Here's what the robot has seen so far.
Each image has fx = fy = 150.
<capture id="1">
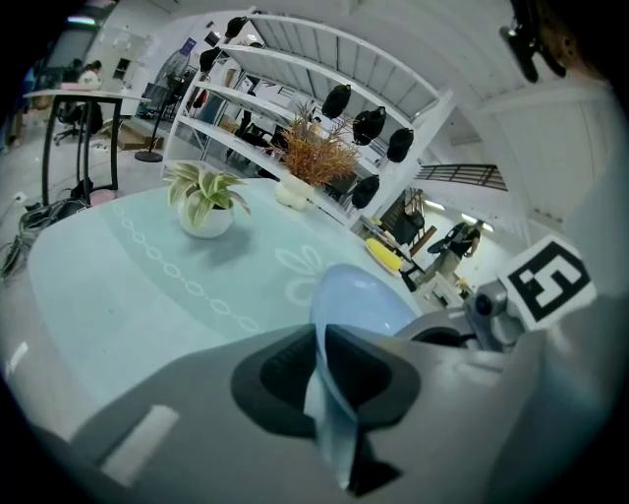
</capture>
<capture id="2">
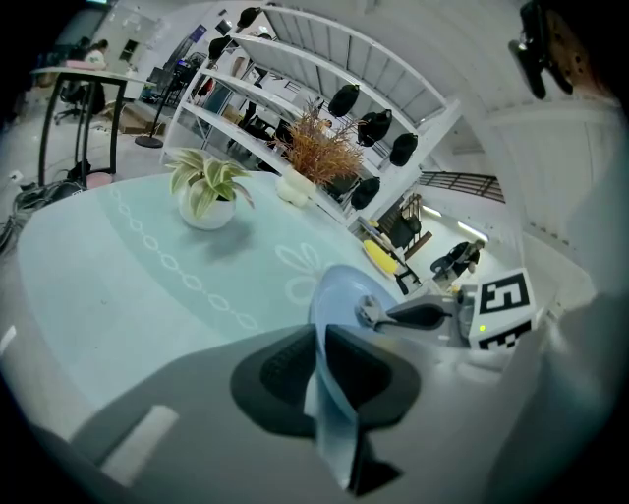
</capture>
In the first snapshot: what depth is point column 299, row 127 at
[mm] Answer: 282 mm.
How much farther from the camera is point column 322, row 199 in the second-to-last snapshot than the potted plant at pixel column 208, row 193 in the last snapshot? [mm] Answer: 1025 mm.
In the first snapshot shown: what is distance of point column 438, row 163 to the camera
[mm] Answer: 4021 mm.
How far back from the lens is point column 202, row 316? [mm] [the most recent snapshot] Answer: 89 mm.
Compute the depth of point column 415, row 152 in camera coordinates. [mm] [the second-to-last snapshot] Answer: 1148 mm.
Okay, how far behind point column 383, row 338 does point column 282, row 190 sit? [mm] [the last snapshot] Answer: 288 mm.
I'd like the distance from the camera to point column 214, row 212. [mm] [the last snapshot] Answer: 127 mm.
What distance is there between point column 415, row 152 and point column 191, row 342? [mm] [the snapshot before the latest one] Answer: 1825 mm.
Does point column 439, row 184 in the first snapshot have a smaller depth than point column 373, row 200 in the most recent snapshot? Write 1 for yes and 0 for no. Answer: 0
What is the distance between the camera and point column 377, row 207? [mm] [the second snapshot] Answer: 1429 mm.
